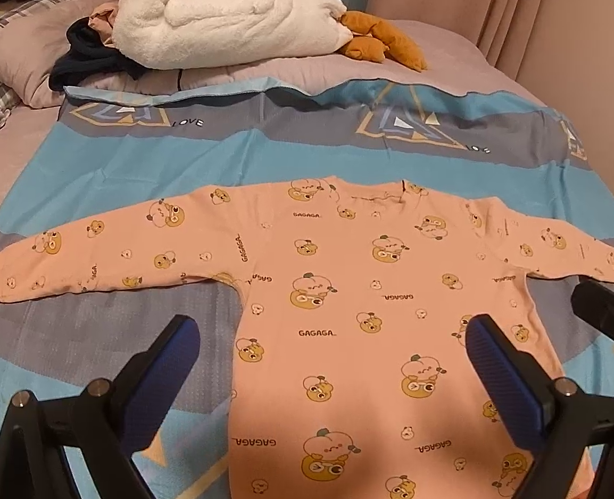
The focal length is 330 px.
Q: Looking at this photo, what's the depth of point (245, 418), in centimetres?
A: 24.0
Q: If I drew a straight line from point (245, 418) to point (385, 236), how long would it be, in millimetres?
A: 268
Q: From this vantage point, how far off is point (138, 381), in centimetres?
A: 7.7
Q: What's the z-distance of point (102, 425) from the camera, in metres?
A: 0.059
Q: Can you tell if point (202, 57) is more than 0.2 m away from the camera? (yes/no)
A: yes
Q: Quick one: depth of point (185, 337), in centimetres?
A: 10.6
